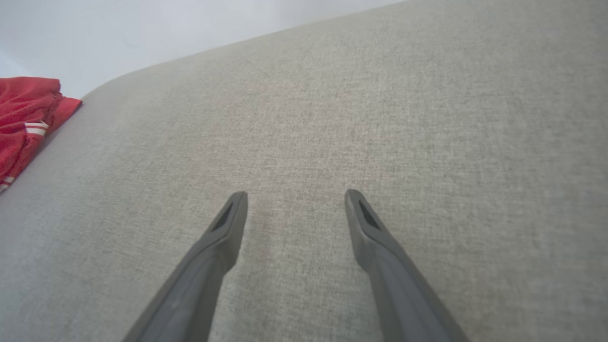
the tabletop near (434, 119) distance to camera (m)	0.123
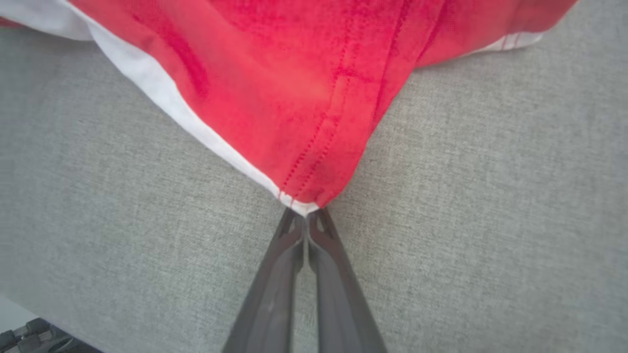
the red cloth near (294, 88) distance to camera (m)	0.096
